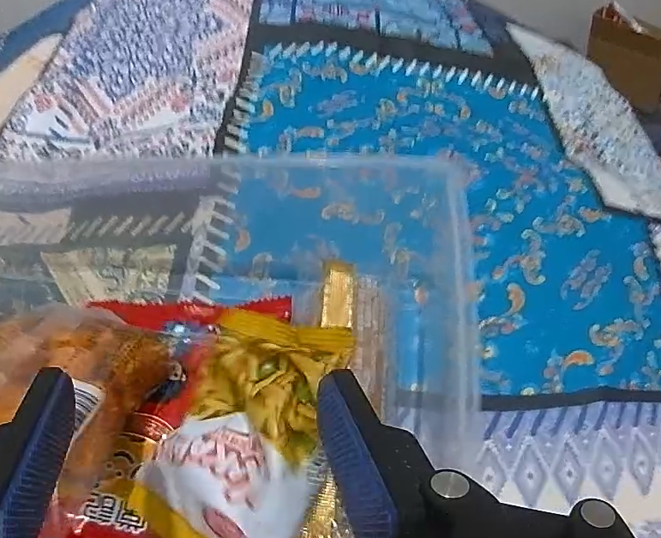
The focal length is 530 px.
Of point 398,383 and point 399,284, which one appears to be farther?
point 399,284

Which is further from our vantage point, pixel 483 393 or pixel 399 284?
pixel 399 284

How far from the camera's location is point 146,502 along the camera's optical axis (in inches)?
5.82

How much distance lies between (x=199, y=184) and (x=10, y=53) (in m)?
0.39

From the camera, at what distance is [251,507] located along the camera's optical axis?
134 mm

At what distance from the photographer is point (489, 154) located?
296 mm

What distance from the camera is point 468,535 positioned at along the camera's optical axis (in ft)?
0.23

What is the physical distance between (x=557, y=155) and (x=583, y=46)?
3.930 feet

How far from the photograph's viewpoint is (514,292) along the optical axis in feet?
0.78

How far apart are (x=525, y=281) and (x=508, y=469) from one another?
89 millimetres

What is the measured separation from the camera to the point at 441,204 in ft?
0.59

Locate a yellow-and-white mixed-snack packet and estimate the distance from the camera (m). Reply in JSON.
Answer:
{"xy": [251, 449], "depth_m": 0.144}

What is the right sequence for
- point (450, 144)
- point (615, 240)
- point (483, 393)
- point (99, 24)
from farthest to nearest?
point (99, 24) → point (450, 144) → point (615, 240) → point (483, 393)

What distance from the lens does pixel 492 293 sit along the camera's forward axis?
0.783 ft

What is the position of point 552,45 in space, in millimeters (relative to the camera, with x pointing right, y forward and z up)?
(221, 439, 200)

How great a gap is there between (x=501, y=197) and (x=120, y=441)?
21.7 cm

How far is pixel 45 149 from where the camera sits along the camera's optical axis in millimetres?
313

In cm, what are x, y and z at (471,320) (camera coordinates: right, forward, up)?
(4.1, 14.9, -1.5)

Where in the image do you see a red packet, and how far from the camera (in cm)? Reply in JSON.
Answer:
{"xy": [123, 509], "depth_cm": 15.8}
